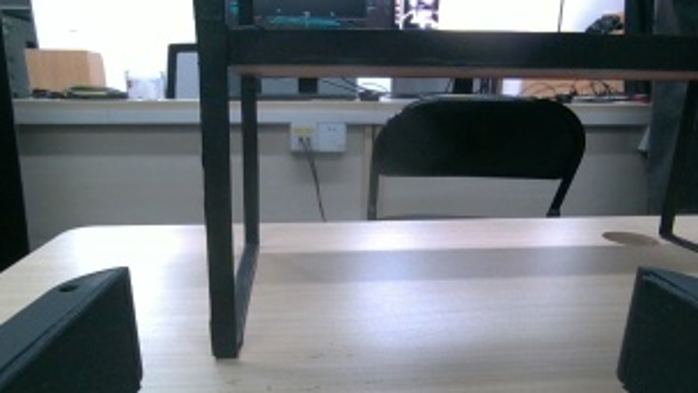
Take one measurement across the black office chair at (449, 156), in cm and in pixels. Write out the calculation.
True span ≈ 43.3 cm
Opposite edges: (373, 158), (582, 153)
Span in pixels = √((582 - 373)² + (158 - 153)²) = 209 px
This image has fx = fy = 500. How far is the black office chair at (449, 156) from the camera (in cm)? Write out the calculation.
Distance = focal length · true span / span in pixels = 500 · 43.3 / 209 = 103.6 cm
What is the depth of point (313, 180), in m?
1.551
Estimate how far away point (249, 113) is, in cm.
35.1
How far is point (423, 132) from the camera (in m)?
0.981
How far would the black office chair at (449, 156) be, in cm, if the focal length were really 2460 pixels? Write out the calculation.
Distance = focal length · true span / span in pixels = 2460 · 43.3 / 209 = 509.7 cm
